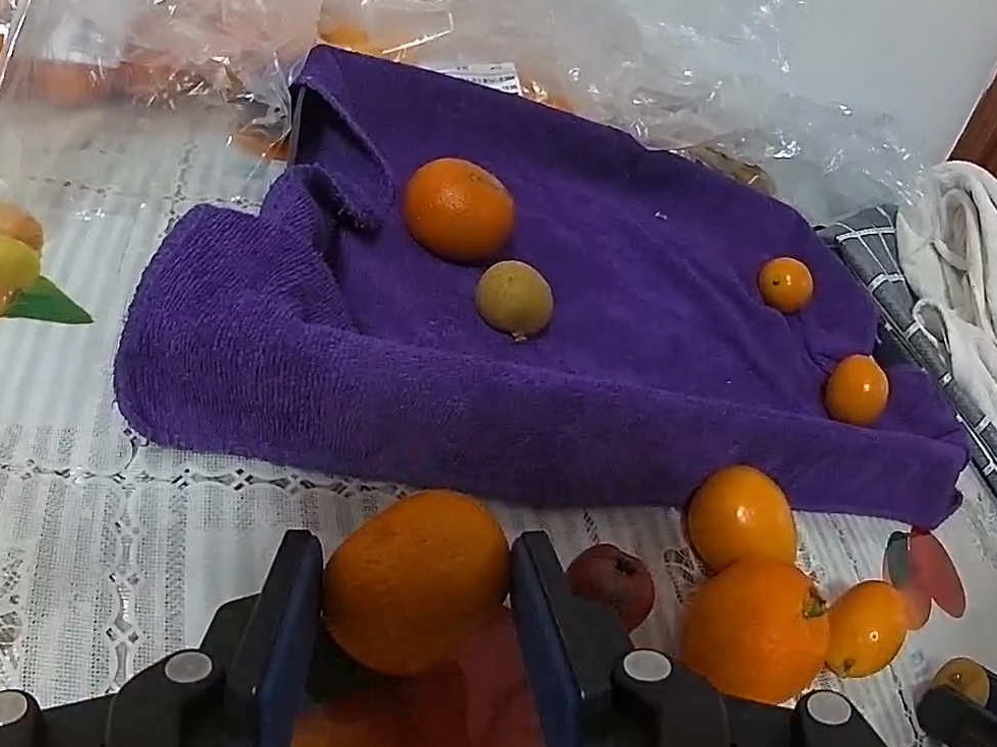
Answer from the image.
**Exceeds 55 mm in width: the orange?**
no

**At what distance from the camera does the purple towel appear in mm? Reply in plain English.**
204 mm from the camera.

